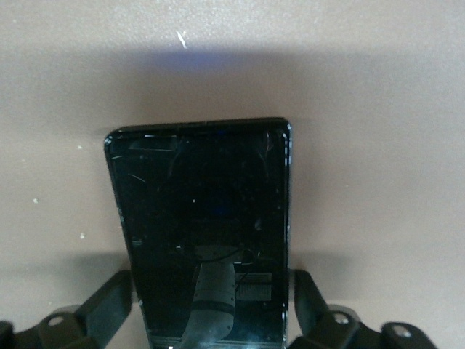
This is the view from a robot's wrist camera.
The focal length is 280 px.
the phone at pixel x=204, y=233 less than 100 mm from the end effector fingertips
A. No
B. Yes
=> B
